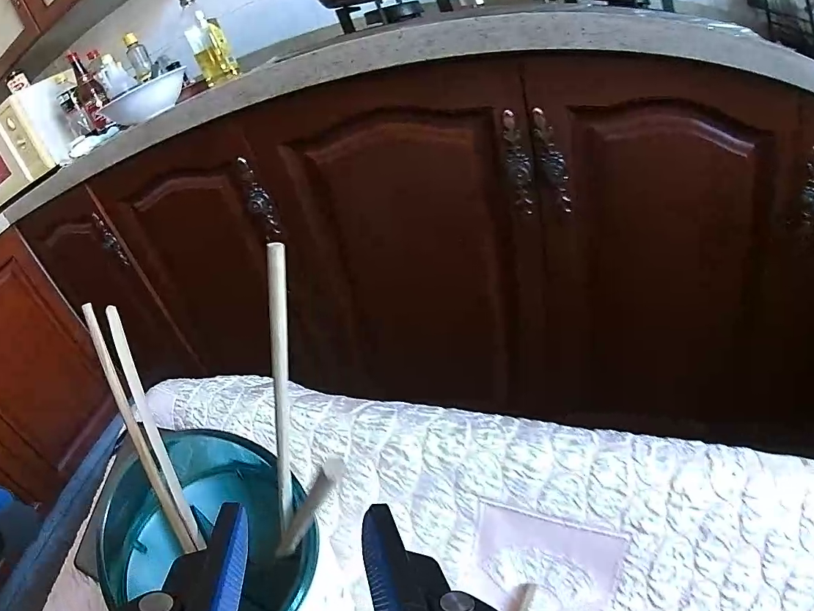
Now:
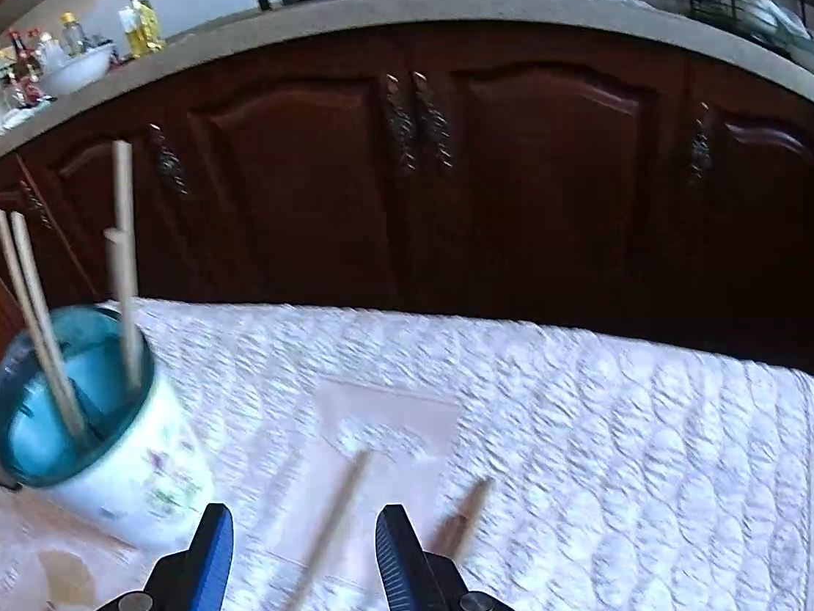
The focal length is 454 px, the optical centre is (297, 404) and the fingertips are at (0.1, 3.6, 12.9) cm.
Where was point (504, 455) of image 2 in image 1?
[664, 591]
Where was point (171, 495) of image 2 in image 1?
out of view
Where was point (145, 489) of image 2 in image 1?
out of view
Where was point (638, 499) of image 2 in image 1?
out of view
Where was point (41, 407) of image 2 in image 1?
[154, 536]
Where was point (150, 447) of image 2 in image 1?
out of view
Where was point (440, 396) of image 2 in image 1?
[609, 529]
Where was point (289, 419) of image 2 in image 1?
[443, 545]
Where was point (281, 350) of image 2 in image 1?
[436, 467]
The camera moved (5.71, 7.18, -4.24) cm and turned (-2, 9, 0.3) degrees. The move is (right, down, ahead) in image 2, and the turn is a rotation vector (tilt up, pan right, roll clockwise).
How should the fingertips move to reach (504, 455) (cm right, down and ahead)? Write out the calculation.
In image 1: (664, 591)
Lens distortion: too large to triangulate
Depth: about 26.5 cm
Right of the camera: about 13.2 cm
Down from the camera: about 3.3 cm
Offset = (right, down, depth) - fingertips = (13.2, 3.3, 26.5) - (0.1, 3.6, 12.9) = (13.1, -0.3, 13.6) cm
If I closed now, would that point be between the fingertips? no
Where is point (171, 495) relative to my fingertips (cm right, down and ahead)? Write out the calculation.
In image 1: out of view, so can't triangulate
Depth: about 27.6 cm
Right of the camera: about -8.0 cm
Down from the camera: about 5.8 cm
Offset = (right, down, depth) - fingertips = (-8.0, 5.8, 27.6) - (0.1, 3.6, 12.9) = (-8.1, 2.2, 14.7) cm
If I closed now, would that point be between the fingertips? no
